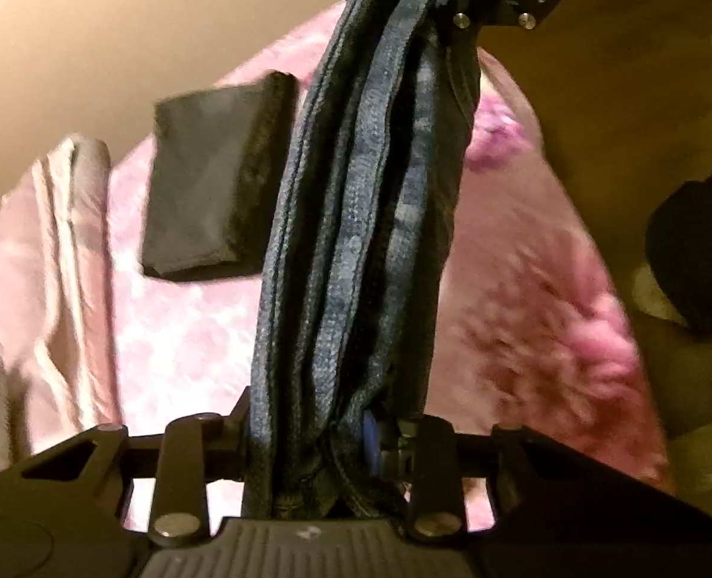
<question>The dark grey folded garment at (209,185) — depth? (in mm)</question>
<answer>616</answer>
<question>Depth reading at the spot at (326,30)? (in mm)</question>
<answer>708</answer>
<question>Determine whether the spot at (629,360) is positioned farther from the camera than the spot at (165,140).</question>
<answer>no</answer>
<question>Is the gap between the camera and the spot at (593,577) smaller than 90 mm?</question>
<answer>yes</answer>
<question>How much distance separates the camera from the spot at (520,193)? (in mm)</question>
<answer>437</answer>
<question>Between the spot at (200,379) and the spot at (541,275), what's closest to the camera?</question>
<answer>spot at (541,275)</answer>
